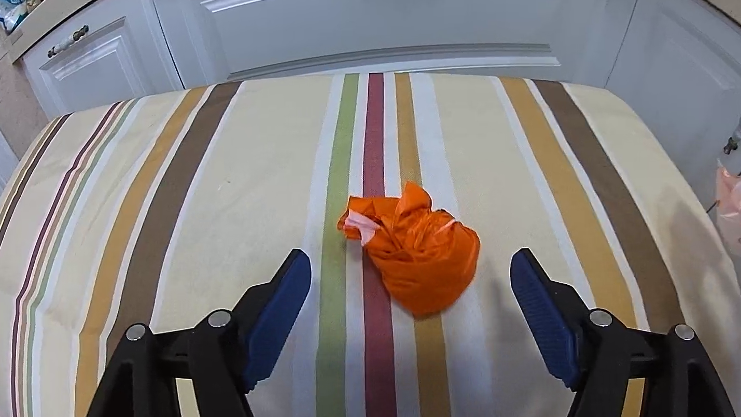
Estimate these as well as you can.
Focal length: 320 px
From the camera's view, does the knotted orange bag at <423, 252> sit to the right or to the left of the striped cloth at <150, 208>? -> right
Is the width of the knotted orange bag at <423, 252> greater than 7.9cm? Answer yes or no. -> no
